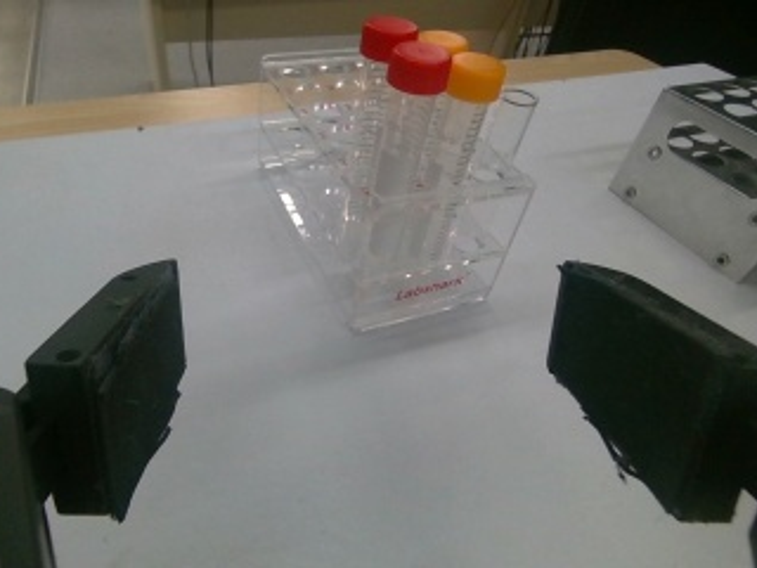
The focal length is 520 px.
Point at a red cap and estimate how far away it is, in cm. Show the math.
Location: (419, 60)
Opposite edges: (389, 67), (450, 67)
Apparent span = 450 - 389 = 61 px
Real span ≈ 2.0 cm
Depth = focal length · real span / apparent span = 520 · 2.0 / 61 = 17.0 cm
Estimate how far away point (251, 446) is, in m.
0.20
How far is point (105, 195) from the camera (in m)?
0.31
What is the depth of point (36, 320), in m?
0.24
